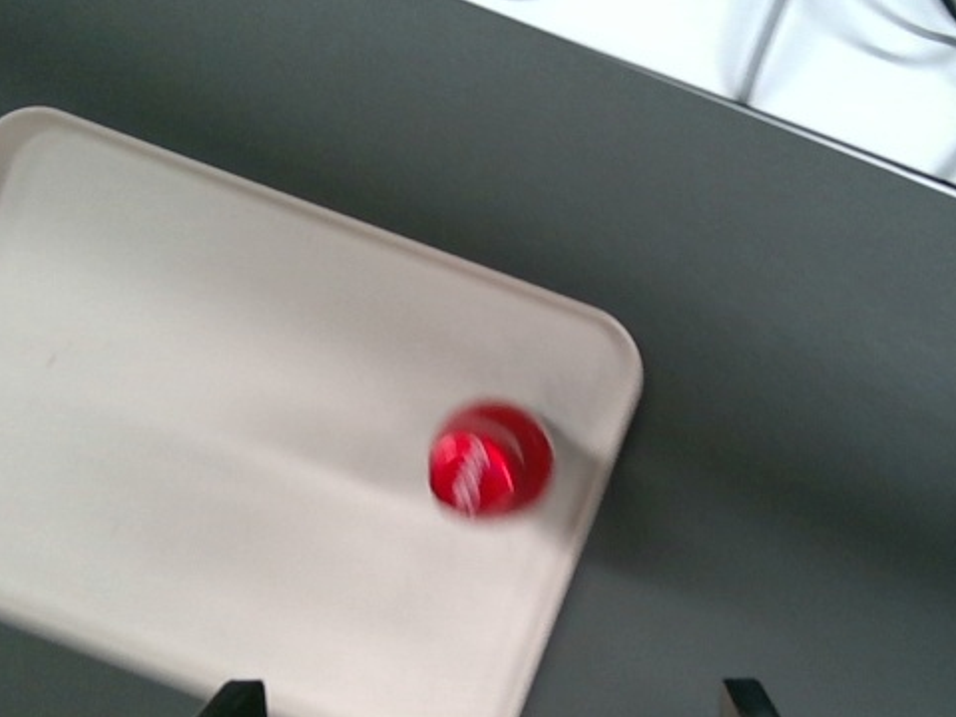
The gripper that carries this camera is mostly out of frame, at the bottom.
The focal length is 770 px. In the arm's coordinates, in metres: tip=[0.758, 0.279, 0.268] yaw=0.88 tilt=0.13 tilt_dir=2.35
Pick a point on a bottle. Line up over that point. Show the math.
Bottle: at (488, 459)
Where the gripper would land: (513, 527)
Offset right in the image ≈ -0.007 m
Offset up in the image ≈ 0.041 m
Image right, in the arm's axes = (cos(yaw), sin(yaw)) = (cos(0.88), sin(0.88)) = (0.637, 0.771)
Image up, in the arm's axes = (-sin(yaw), cos(yaw)) = (-0.771, 0.637)
Move = offset right × image right + offset up × image up = -0.007 × (0.637, 0.771) + 0.041 × (-0.771, 0.637) = (-0.036, 0.021) m
New position = tip + move = (0.758, 0.279) + (-0.036, 0.021) = (0.722, 0.300) m
Length of the move = √((-0.036)² + 0.021²) = 0.042 m
Lined up already (within 0.02 m)? 0.042 ≥ 0.02, so no
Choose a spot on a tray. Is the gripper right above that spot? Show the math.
Tray: at (146, 409)
Where the gripper would land: (513, 527)
Offset right in the image ≈ -0.201 m
Offset up in the image ≈ 0.069 m
Image right, in the arm's axes = (cos(yaw), sin(yaw)) = (cos(0.88), sin(0.88)) = (0.637, 0.771)
Image up, in the arm's axes = (-sin(yaw), cos(yaw)) = (-0.771, 0.637)
Move = offset right × image right + offset up × image up = -0.201 × (0.637, 0.771) + 0.069 × (-0.771, 0.637) = (-0.181, -0.111) m
New position = tip + move = (0.758, 0.279) + (-0.181, -0.111) = (0.577, 0.168) m
Length of the move = √((-0.181)² + (-0.111)²) = 0.212 m
Lined up (within 0.02 m)? 0.212 ≥ 0.02, so no
